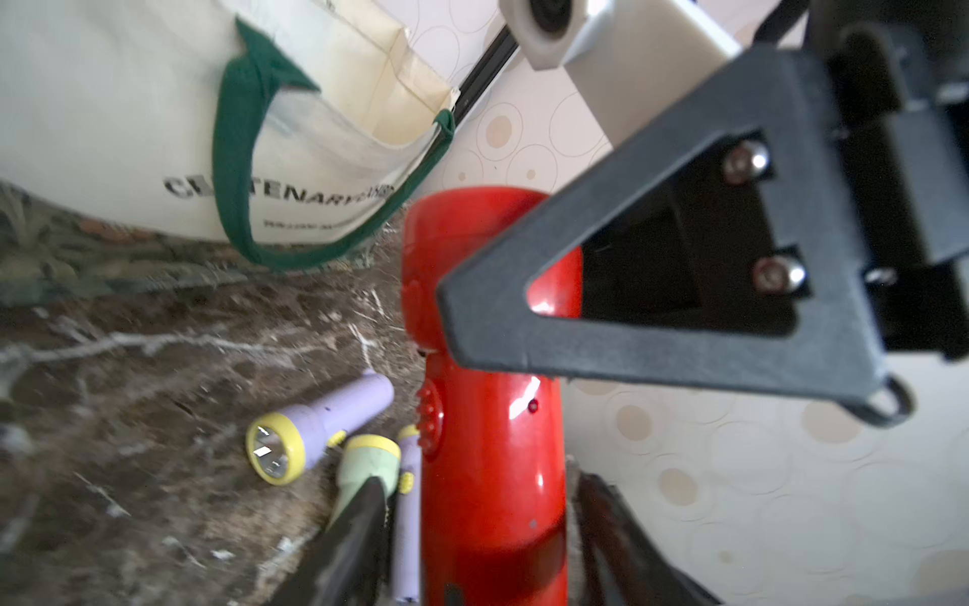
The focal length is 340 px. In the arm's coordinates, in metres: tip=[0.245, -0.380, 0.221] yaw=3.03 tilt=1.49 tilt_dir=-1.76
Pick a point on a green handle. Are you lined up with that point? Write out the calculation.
Green handle: pixel (260, 72)
Where the gripper would land if lowered straight down: (480, 494)
Error right in the image ≈ -0.130 m
Error up in the image ≈ 0.115 m
Image right, in the arm's axes = (cos(yaw), sin(yaw)) = (cos(3.03), sin(3.03)) = (-0.994, 0.111)
Image up, in the arm's axes = (-sin(yaw), cos(yaw)) = (-0.111, -0.994)
Move = error right × image right + error up × image up = -0.130 × (-0.994, 0.111) + 0.115 × (-0.111, -0.994) = (0.116, -0.129) m
Goal = tip + move = (0.245, -0.380) + (0.116, -0.129) = (0.361, -0.509) m
Length of the move = √(0.116² + (-0.129)²) = 0.173 m
Lined up (within 0.02 m)? 0.173 ≥ 0.02, so no
